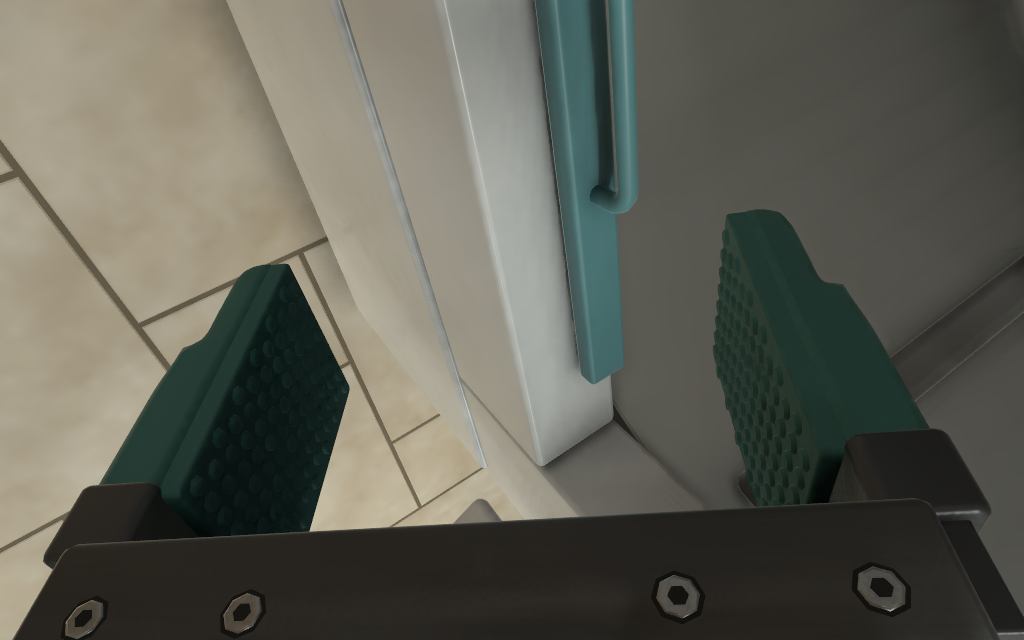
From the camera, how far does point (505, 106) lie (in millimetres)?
228

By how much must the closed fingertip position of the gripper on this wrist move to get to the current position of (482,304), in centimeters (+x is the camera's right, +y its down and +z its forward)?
(-1.4, -0.6, 17.3)

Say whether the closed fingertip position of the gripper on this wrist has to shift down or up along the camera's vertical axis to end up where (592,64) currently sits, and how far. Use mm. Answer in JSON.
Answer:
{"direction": "up", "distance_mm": 87}

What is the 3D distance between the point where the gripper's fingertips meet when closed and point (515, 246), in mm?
137

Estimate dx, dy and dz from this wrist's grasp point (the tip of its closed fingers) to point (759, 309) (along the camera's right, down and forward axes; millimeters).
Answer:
(38, 0, -35)

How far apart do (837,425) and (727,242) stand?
4.4 centimetres

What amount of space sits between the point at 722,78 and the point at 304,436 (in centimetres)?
39.9

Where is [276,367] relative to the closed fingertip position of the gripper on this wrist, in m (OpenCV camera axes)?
(-0.043, 0.010, -0.017)

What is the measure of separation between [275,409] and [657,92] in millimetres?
359

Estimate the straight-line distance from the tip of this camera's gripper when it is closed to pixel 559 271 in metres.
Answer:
0.159

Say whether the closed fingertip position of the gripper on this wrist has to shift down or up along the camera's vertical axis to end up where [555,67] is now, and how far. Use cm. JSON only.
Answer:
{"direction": "up", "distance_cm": 8.4}

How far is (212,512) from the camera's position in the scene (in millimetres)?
93

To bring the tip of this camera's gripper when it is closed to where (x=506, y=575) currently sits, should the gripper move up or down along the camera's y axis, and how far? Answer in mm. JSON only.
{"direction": "down", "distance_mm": 27}

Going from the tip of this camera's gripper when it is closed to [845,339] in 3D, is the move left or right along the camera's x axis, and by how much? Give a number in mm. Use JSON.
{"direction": "right", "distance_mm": 45}

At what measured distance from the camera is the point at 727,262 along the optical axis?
4.43 inches

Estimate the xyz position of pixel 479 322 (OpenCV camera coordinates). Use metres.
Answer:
(-0.017, 0.001, 0.324)

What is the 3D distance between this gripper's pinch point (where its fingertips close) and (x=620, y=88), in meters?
0.110

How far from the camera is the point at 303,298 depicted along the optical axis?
0.128m

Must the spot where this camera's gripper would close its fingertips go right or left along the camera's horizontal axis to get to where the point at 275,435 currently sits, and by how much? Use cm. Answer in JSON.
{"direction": "left", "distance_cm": 4.2}

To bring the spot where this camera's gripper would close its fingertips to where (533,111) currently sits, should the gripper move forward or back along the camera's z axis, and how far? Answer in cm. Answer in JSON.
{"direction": "forward", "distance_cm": 10.4}
